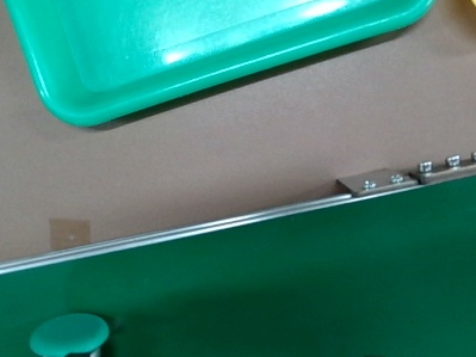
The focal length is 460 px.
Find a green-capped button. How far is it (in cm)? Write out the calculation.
Position in the image: (66, 334)
Edge pixels: (29, 344), (107, 327)
Apparent size = √((107 − 29)² + (344 − 327)²) = 80 px
Physical size ≈ 4.1 cm
Depth = focal length × physical size ÷ apparent size = 460 × 4.1 ÷ 80 = 23.6 cm
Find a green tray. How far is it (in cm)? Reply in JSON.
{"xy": [141, 10], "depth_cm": 29.6}
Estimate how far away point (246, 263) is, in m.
0.248
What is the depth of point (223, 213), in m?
0.317
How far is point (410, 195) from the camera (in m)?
0.238
